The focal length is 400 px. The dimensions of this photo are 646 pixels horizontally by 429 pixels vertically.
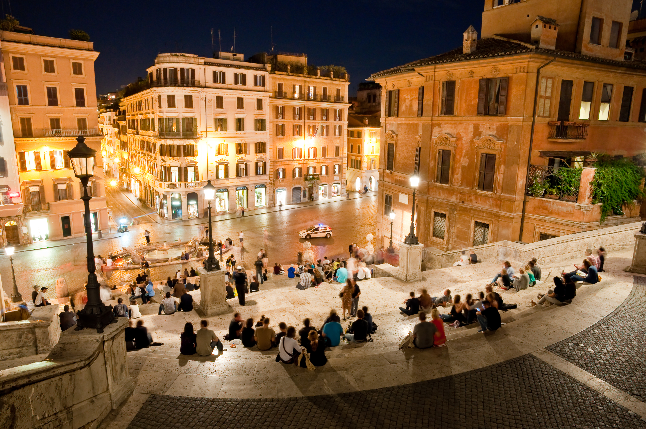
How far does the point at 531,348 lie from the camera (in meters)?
9.30

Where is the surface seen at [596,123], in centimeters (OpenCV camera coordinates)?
(1484, -492, 2189)

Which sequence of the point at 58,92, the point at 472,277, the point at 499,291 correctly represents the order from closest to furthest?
the point at 499,291
the point at 472,277
the point at 58,92

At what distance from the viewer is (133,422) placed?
678 centimetres

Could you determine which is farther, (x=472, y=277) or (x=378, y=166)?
(x=378, y=166)

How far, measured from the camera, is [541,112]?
1981 cm

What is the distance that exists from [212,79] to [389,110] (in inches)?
891

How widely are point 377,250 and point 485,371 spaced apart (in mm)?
19995

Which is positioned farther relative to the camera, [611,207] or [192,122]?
[192,122]

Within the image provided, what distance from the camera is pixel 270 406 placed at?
733 centimetres

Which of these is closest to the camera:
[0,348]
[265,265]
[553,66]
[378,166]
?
[0,348]

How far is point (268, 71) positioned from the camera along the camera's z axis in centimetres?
4547

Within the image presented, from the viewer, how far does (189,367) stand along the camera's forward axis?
8.74 meters

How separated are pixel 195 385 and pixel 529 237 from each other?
17980 millimetres

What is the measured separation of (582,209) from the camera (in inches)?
722

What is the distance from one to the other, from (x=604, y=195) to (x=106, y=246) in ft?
111

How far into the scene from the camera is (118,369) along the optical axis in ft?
23.4

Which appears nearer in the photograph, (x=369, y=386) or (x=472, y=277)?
(x=369, y=386)

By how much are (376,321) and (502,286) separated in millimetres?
5121

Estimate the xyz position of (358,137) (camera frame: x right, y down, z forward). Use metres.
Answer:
(5.20, -11.28, 58.84)

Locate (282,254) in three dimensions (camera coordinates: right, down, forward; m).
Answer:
(-3.10, 3.03, 30.88)

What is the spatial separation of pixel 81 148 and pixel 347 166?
55879 millimetres

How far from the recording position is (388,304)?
1405 centimetres
